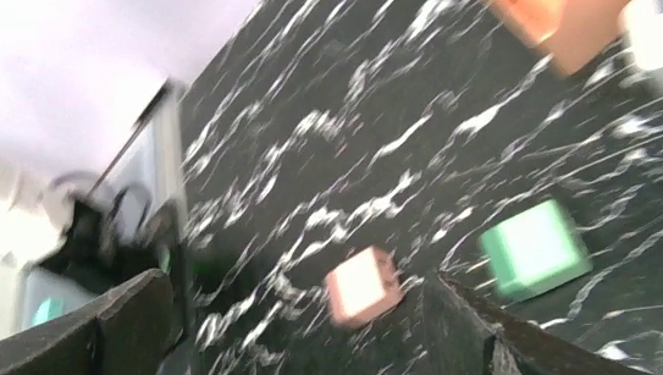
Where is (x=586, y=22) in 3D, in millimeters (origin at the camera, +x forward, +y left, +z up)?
(309, -146, 94)

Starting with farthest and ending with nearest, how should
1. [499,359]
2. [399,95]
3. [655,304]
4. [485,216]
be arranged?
[399,95] → [485,216] → [655,304] → [499,359]

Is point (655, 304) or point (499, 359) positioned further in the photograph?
point (655, 304)

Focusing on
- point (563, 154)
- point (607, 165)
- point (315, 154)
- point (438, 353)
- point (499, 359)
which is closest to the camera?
point (499, 359)

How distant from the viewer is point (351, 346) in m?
0.38

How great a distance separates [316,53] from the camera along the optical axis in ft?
1.81

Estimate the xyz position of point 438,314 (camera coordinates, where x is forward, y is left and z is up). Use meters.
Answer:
(0.126, -0.026, -0.030)

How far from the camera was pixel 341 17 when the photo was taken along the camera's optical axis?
0.54m

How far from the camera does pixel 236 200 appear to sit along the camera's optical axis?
1.856 feet

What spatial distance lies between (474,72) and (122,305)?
337 millimetres

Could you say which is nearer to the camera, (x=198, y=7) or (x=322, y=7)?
(x=322, y=7)

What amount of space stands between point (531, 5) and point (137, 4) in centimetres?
51.6

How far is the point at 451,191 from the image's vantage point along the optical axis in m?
0.37

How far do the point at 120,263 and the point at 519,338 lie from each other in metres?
0.55

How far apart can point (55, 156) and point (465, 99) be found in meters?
0.71

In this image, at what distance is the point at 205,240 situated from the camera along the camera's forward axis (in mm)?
582

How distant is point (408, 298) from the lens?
36.4 cm

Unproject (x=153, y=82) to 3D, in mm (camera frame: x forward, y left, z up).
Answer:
(785, 264, 154)

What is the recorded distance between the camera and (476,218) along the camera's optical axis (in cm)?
34.8

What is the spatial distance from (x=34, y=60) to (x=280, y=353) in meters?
0.55

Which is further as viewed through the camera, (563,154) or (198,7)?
(198,7)

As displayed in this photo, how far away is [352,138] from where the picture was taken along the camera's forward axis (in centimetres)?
46.6

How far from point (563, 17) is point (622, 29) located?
47 mm
